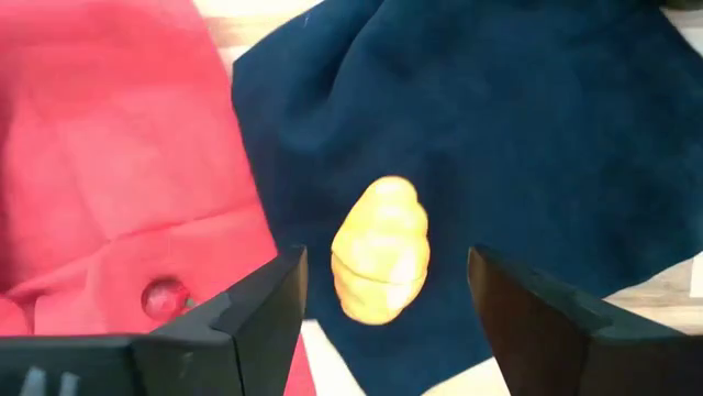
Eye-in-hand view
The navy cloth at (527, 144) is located 0.11m from the end effector's fingertips.
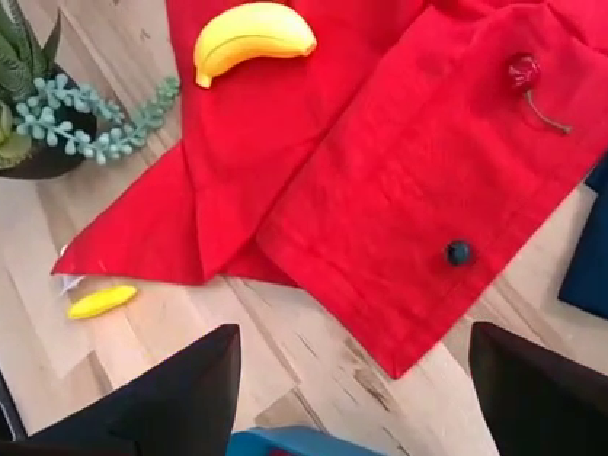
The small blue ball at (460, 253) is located 0.18m from the end effector's fingertips.
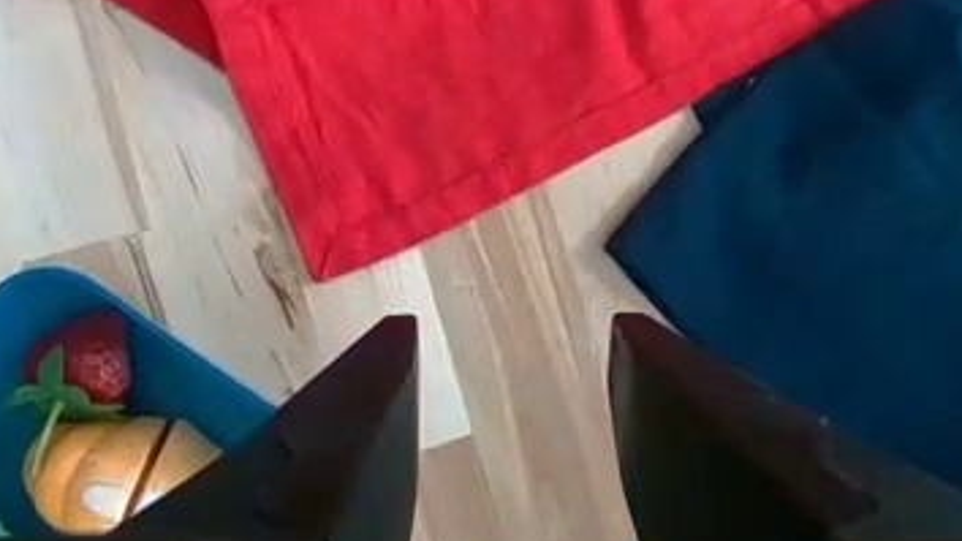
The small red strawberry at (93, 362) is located 0.20m from the end effector's fingertips.
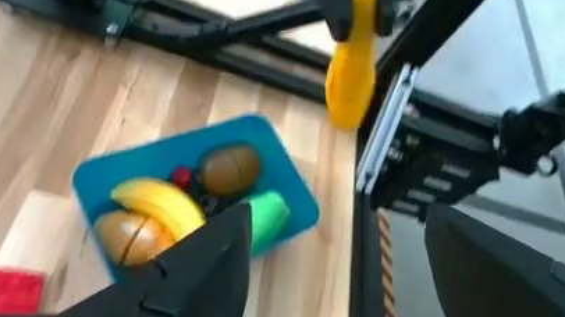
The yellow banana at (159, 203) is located 0.32m from the end effector's fingertips.
